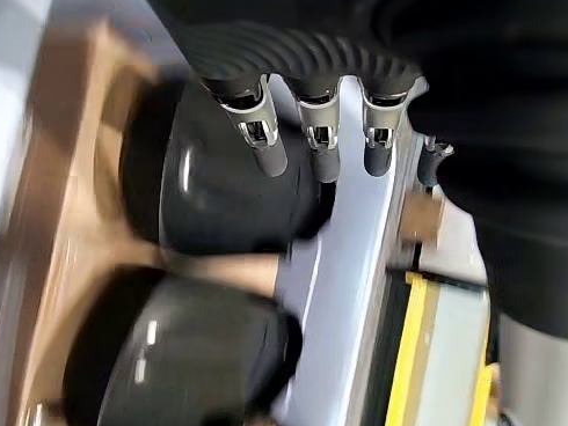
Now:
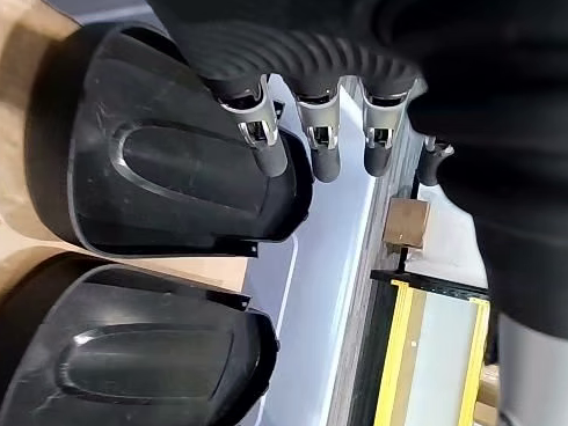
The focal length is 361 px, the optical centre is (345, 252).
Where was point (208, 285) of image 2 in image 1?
[247, 286]
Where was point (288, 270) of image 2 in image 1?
[313, 267]
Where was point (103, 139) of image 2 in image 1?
[175, 163]
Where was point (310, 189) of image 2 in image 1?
[336, 196]
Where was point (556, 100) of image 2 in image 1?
on the gripper
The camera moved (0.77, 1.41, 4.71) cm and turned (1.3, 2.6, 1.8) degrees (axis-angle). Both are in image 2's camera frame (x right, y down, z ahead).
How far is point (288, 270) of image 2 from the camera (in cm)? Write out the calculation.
In image 1: (313, 267)
Lens distortion: small
Without the rotation = (313, 267) rotated by (-1.3, -2.6, -1.8) degrees = (297, 277)
Shift in x = 297 - 288 = 9 px, too small to triangulate
Depth by eye ~ 48.0 cm
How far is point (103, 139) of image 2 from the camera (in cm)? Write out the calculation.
In image 1: (175, 163)
Lens distortion: small
Without the rotation = (175, 163) rotated by (-1.3, -2.6, -1.8) degrees = (153, 175)
Shift in x = 153 - 103 = 50 px
Pixels from centre = 153 - 345 = -192 px
Depth = (focal length * move right - pixels from centre * move ahead) / shift = (361 * 0.77 - (-192) * 4.71) / 50 = (277.97 - (-904.32)) / 50 = 1182.29 / 50 = 23.6 cm
